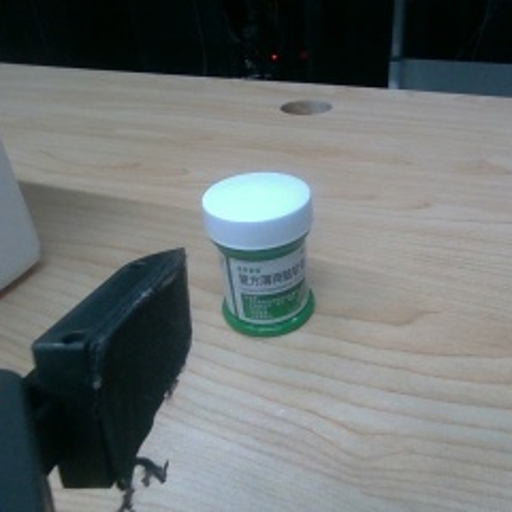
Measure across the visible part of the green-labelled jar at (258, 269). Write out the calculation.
Actual size ≈ 6.4 cm
Opposite edges: (258, 173), (258, 336)
Size in pixels = 336 − 173 = 163 px
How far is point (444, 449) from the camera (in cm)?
14.5
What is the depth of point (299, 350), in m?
0.18
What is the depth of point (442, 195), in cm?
29.0
